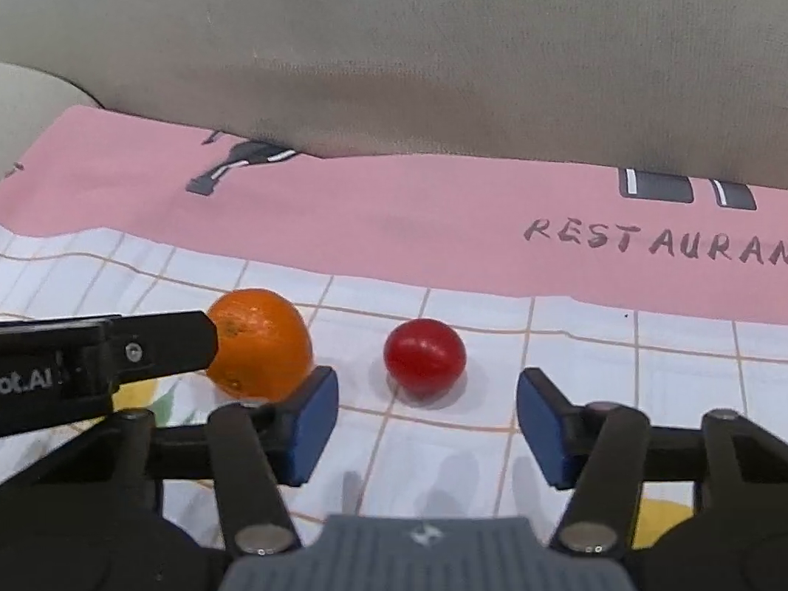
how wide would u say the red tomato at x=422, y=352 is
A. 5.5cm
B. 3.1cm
B.
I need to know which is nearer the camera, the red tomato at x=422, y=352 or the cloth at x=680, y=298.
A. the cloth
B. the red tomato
B.
